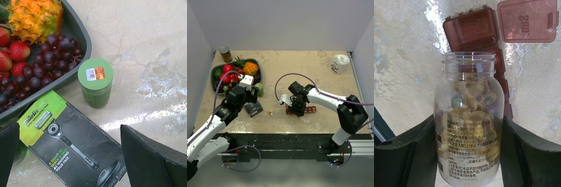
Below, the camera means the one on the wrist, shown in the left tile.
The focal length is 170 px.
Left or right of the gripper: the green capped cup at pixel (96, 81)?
right
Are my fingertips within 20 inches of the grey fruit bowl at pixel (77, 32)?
Yes
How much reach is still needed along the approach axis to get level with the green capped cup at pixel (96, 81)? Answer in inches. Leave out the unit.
4
